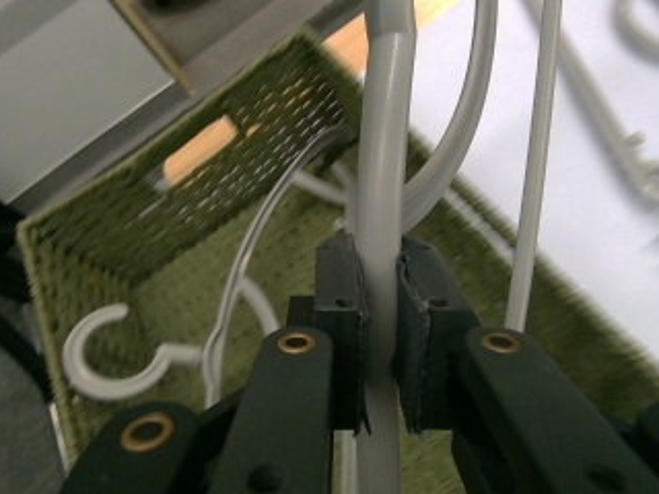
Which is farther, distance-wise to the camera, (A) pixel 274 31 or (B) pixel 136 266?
(A) pixel 274 31

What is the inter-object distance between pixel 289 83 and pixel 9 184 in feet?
4.46

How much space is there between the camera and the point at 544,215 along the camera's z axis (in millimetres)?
333

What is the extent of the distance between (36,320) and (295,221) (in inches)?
45.77

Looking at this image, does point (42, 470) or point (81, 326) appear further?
point (42, 470)

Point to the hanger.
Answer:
[384,155]

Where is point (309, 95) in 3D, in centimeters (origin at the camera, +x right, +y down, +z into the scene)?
(-1.6, -12.4, 36.5)

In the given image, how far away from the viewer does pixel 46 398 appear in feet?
3.68

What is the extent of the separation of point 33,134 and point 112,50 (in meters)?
0.34

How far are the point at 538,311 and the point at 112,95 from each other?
1.43 metres

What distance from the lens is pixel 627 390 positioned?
7.91 inches

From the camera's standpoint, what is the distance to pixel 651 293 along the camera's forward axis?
29.0 cm

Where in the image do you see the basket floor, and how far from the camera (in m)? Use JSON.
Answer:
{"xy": [184, 291], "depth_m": 0.392}

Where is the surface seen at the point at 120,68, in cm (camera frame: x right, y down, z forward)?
(-61.4, -52.3, 130.2)

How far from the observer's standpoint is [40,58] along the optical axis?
3.832 ft

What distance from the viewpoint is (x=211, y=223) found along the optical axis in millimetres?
403

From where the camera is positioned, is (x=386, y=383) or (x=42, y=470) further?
(x=42, y=470)

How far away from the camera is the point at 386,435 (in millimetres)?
93

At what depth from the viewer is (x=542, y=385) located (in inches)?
2.43
